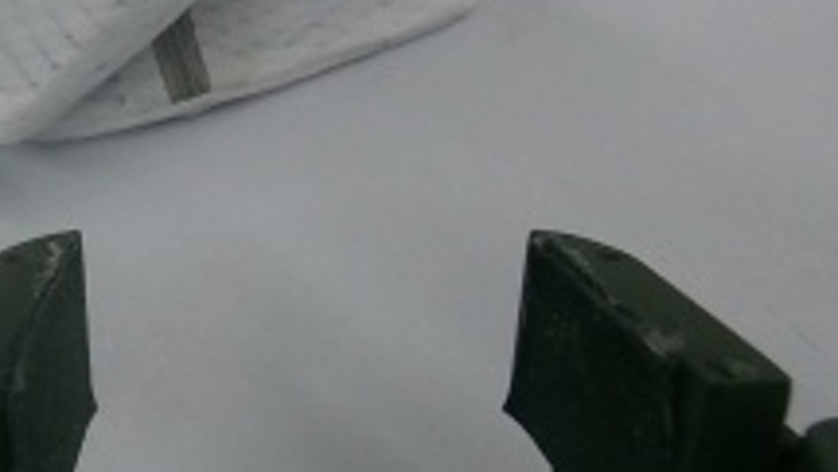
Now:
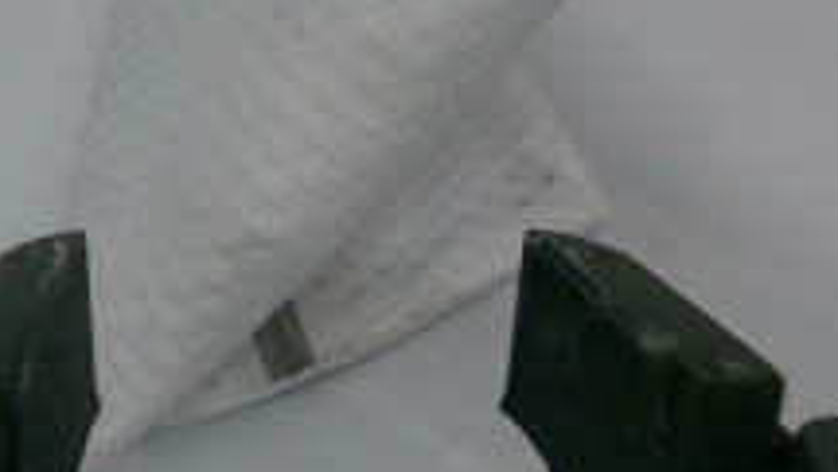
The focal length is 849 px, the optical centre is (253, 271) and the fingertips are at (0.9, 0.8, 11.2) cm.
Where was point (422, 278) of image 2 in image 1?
[313, 37]
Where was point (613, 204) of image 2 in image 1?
out of view
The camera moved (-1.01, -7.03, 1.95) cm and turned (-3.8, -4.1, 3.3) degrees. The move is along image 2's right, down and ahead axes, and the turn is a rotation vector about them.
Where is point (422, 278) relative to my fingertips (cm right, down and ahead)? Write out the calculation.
Match in image 1: (313, 37)
Lens distortion: small
Corrected for the turn = (313, 37) rotated by (3.8, 4.1, -3.3) degrees = (361, -32)
Parallax in y = -32 - 278 = -310 px
Pixels from centre = -32 - 271 = -303 px
Depth = (focal length * move down - pixels from centre * move ahead) / parallax = (849 * (-7.03) - (-303) * 1.95) / (-310) = (-5968.47 - (-590.85)) / (-310) = -5377.62 / (-310) = 17.3 cm
Right of the camera = (x - centre x) * depth / focal length = (422 - 253) * 17.3 / 849 = 3.4 cm
Down from the camera = (y - centre y) * depth / focal length = (278 - 271) * 17.3 / 849 = 0.1 cm
From the fingertips = (right, down, depth) - fingertips = (3.4, 0.1, 17.3) - (0.9, 0.8, 11.2) = (2.5, -0.7, 6.1) cm
Between the fingers? no
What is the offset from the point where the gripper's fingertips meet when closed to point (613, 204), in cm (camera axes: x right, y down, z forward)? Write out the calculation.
Match in image 1: out of view, so can't triangulate
Depth: about 17.5 cm
Right of the camera = (x - centre x) * depth / focal length = (613 - 253) * 17.5 / 849 = 7.4 cm
Down from the camera = (y - centre y) * depth / focal length = (204 - 271) * 17.5 / 849 = -1.4 cm
From the fingertips = (right, down, depth) - fingertips = (7.4, -1.4, 17.5) - (0.9, 0.8, 11.2) = (6.5, -2.2, 6.3) cm
Between the fingers? no
